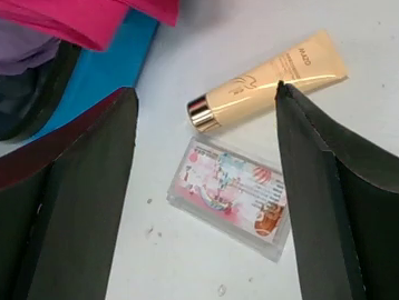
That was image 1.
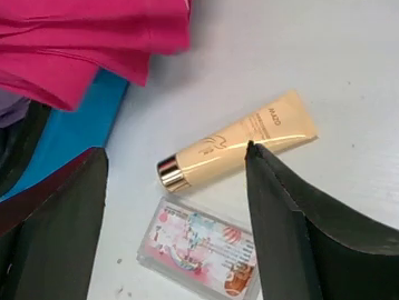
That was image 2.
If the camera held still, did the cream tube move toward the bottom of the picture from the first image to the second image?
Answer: Yes
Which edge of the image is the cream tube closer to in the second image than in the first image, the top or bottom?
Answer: Bottom
